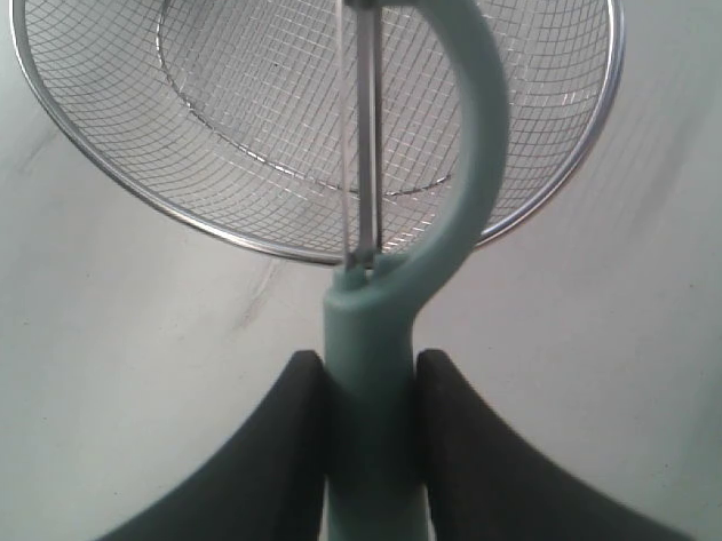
Camera-to-surface at column 296, row 49 range? Report lengths in centimeters. No need to be exact. 32cm
Estimate the camera's range to the surface at column 479, row 371. Report lengths in centimeters. No need to be exact. 27cm
I'd like the distance from the camera to the surface at column 574, row 440. Report lengths in centimeters. No need to be exact. 26cm
Looking at this photo, what's the depth of the surface at column 207, row 254? Report lengths in centimeters. No need to be exact. 32cm
how far away is the surface at column 681, row 191 from the camera in this shot
Report lengths in centimeters. No need to be exact. 26cm
